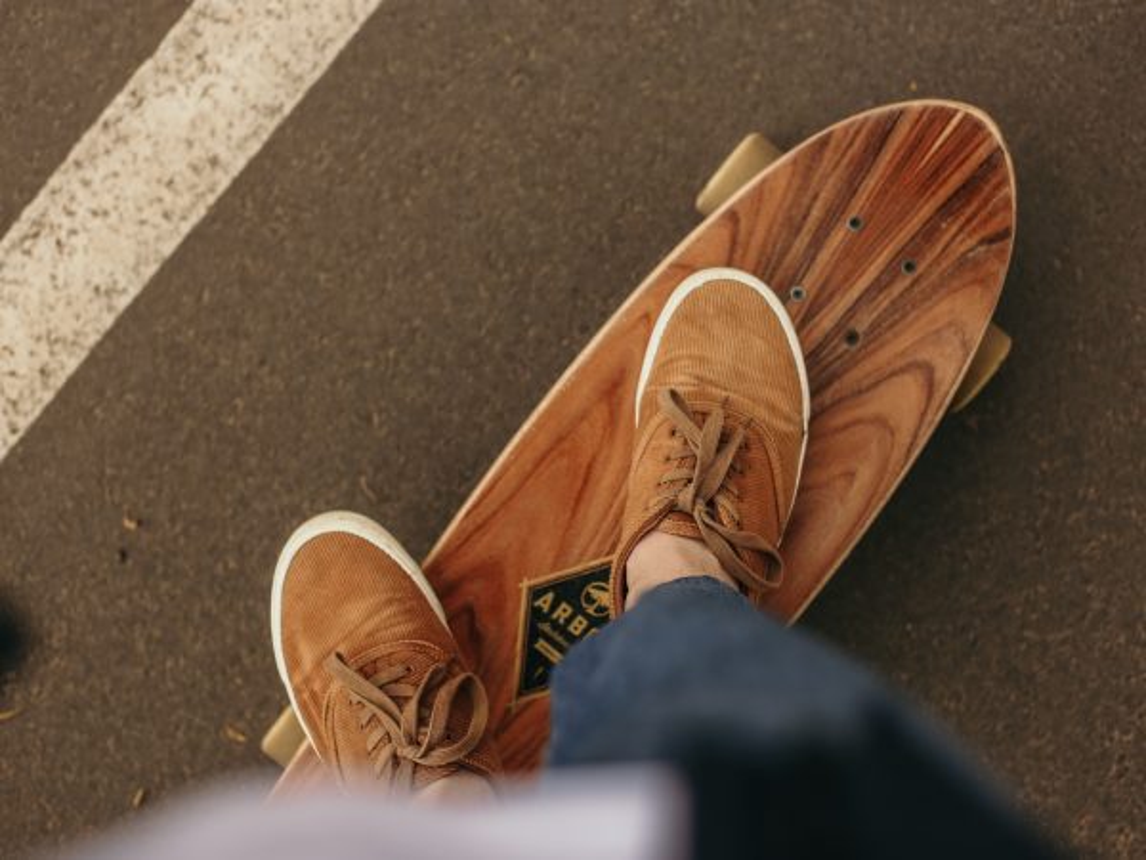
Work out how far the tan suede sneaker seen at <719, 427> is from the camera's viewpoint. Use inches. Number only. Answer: 35.3
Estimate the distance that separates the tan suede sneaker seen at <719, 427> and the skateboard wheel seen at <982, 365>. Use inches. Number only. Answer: 6.7
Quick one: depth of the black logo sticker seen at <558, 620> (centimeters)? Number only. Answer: 91.7
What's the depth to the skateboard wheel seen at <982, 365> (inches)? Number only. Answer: 36.2
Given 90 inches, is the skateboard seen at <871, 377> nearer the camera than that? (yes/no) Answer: yes
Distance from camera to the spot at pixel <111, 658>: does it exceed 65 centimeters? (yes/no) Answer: yes
